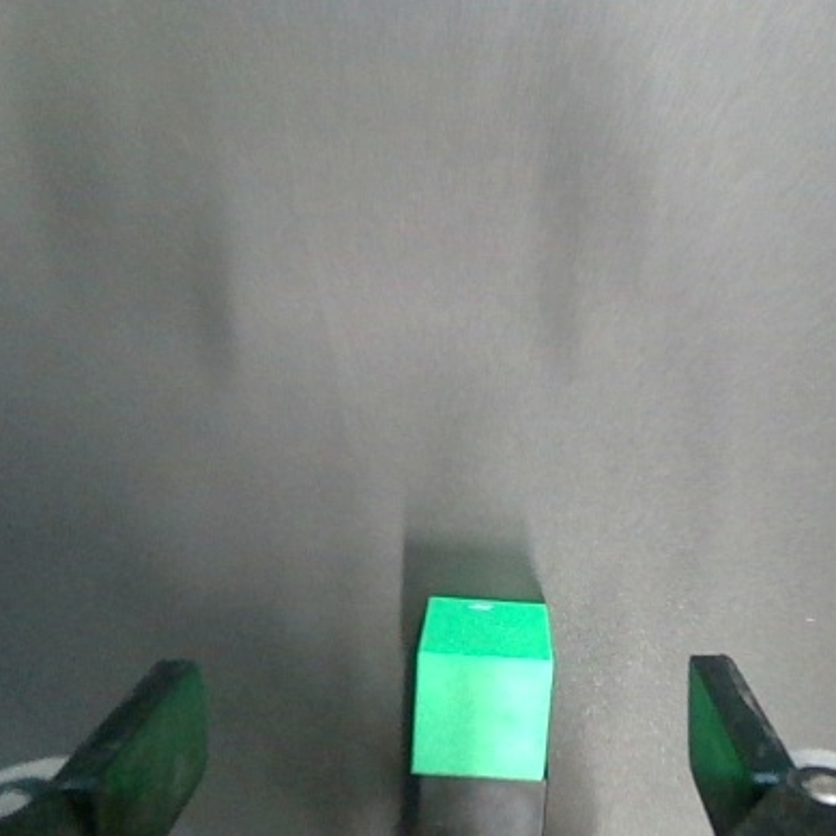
(1) What's the straight-line gap from fingertip to the green cube at 482,699 in m?
Solution: 0.047m
